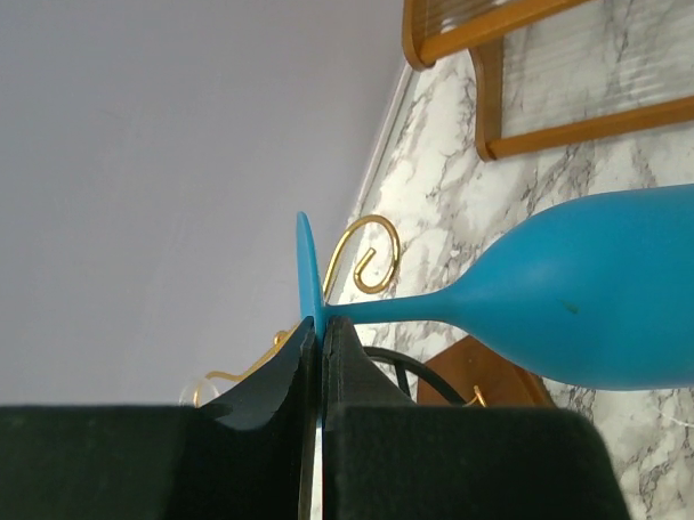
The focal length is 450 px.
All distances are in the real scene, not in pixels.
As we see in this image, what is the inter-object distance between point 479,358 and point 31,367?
453mm

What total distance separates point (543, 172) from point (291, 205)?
0.30 meters

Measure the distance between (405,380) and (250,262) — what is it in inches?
10.13

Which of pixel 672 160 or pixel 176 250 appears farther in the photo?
pixel 176 250

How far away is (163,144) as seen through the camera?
1.482ft

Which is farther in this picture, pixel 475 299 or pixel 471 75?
pixel 471 75

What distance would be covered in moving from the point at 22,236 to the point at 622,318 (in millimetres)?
460

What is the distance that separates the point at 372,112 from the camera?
2.004ft

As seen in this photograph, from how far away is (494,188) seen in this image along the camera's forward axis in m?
0.49

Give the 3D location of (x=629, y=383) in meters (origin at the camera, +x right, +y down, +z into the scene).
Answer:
(0.101, 0.044, 0.157)

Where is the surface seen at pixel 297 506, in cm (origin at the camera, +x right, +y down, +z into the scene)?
(-0.8, 3.8, 6.8)

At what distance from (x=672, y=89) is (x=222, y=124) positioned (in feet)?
1.41

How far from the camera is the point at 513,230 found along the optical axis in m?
0.17

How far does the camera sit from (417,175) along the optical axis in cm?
56.8

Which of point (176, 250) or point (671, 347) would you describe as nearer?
point (671, 347)

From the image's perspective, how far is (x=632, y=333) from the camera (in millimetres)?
145

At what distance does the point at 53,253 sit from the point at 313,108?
324 mm

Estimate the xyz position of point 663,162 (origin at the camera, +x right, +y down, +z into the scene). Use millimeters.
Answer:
(276, -85, 387)

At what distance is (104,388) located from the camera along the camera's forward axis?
0.49m

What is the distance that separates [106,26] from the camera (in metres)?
0.39

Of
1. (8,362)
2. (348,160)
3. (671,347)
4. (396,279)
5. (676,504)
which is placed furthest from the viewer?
(348,160)

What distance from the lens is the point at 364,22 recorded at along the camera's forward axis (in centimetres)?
55.5

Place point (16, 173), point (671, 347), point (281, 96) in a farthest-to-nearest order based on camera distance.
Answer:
point (281, 96) → point (16, 173) → point (671, 347)
